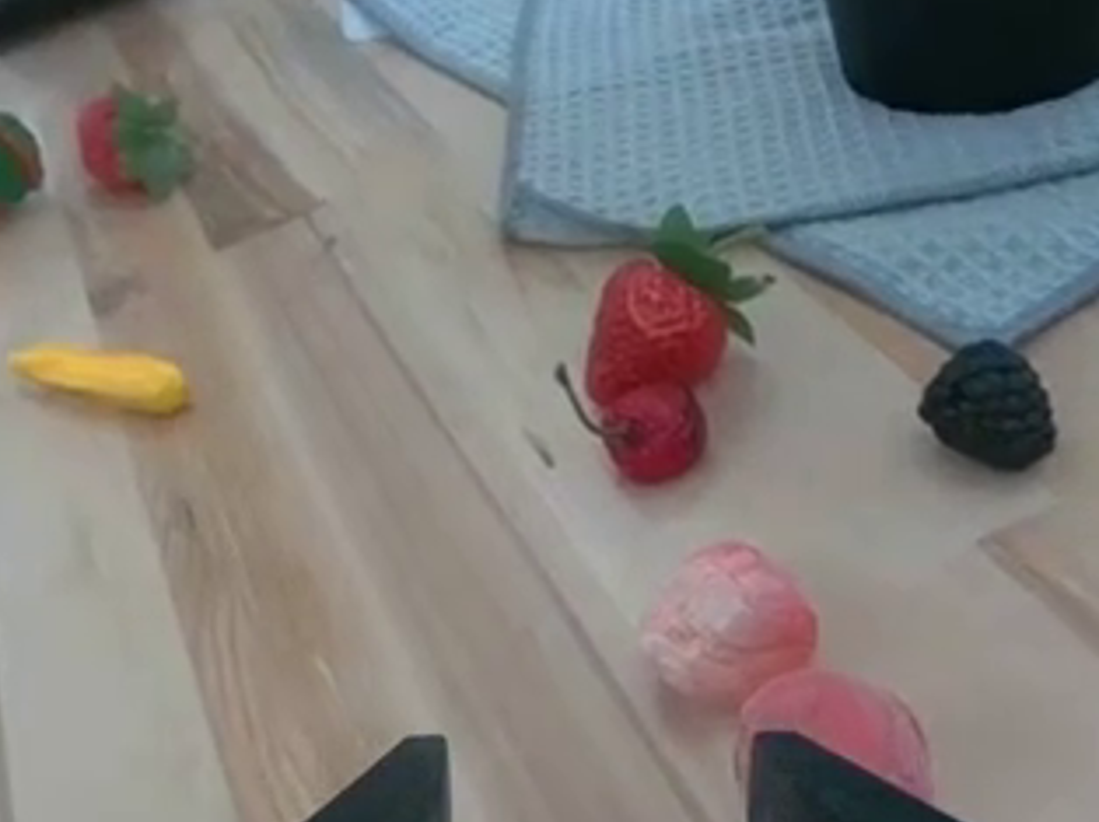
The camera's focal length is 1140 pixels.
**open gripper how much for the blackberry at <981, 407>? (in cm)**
approximately 2.6 centimeters

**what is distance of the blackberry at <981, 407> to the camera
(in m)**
approximately 0.228 meters

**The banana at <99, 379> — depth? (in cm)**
approximately 32.0 centimeters

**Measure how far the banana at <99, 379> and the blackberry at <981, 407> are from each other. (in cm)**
approximately 23.0 centimeters

